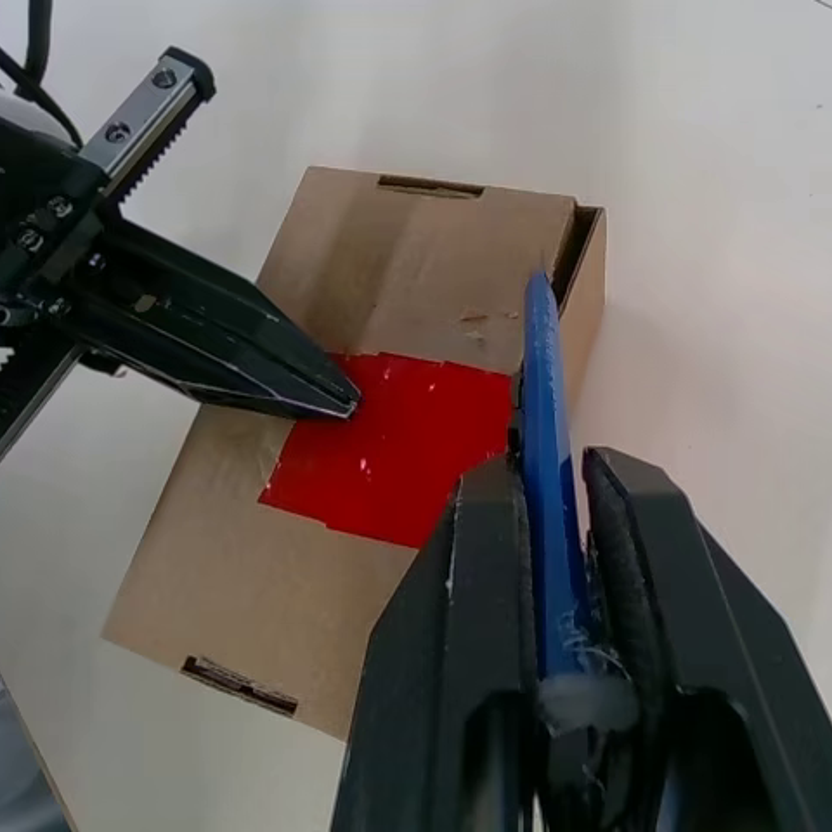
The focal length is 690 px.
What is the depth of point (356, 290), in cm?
17.4
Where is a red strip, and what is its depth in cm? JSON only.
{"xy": [377, 475], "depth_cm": 15.3}
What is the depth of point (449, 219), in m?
0.174
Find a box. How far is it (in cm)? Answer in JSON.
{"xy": [245, 597], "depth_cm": 15.0}
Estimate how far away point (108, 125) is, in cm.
15.6
